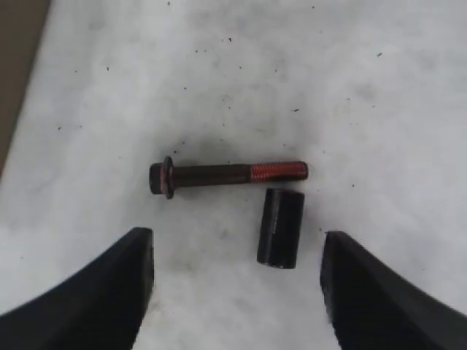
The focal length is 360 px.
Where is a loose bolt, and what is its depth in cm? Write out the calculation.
Position in the image: (227, 176)
Edges: (149, 177), (307, 177)
Span in pixels = 307 − 149 = 158 px
Physical span ≈ 7.5 cm
Depth = focal length × physical span / span in pixels = 360 × 7.5 / 158 = 17.1 cm
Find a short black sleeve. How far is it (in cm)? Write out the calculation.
Position in the image: (281, 228)
Edges: (275, 267), (286, 189)
Span in pixels = √((286 − 275)² + (267 − 189)²) = 79 px
Physical span ≈ 3.5 cm
Depth = focal length × physical span / span in pixels = 360 × 3.5 / 79 = 15.9 cm
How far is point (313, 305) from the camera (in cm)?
17.1
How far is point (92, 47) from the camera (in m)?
0.19
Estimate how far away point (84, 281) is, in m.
0.08
